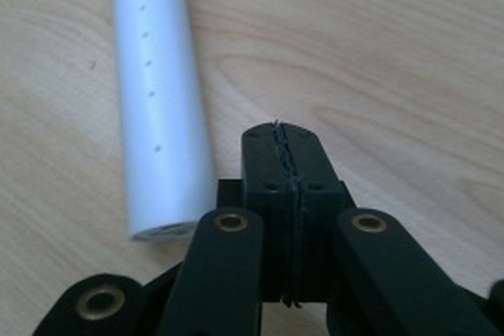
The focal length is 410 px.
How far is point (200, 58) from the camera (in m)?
0.14
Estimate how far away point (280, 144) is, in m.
0.09
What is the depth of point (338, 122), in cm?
13.2
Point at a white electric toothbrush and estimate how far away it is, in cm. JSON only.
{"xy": [168, 172], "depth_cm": 11.5}
